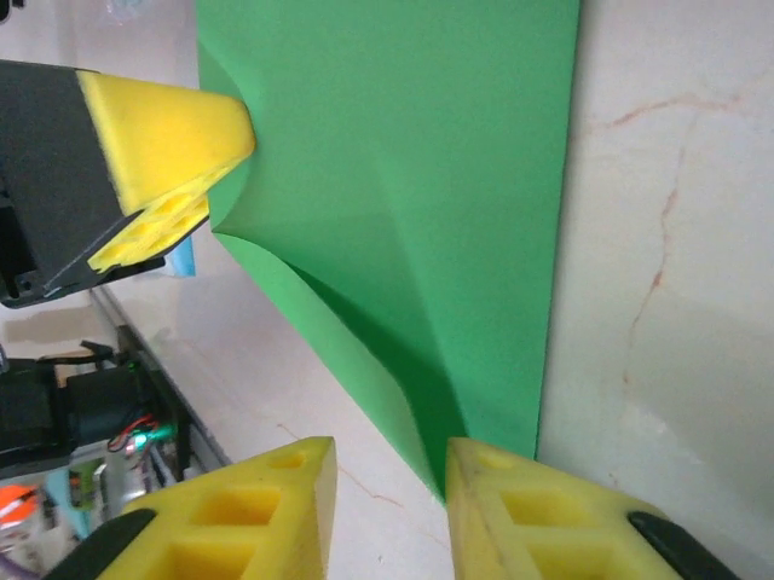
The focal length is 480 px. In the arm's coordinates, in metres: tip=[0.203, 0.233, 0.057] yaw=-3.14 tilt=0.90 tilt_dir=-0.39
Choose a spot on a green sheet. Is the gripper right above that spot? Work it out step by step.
Green sheet: at (391, 212)
Spot straight below the gripper: (526, 400)
Error right in the picture ≈ -0.038 m
Error up in the picture ≈ 0.048 m
Picture right, in the arm's axes = (cos(yaw), sin(yaw)) = (cos(-3.14), sin(-3.14)) = (-1.000, -0.002)
Picture up, in the arm's axes = (-sin(yaw), cos(yaw)) = (0.002, -1.000)
Move = error right · picture right + error up · picture up = -0.038 · (-1.000, -0.002) + 0.048 · (0.002, -1.000) = (0.038, -0.048) m
New position = tip + move = (0.203, 0.233) + (0.038, -0.048) = (0.241, 0.185) m
Distance to move = √(0.038² + (-0.048)²) = 0.061 m
Lined up (within 0.02 m)? 0.061 ≥ 0.02, so no
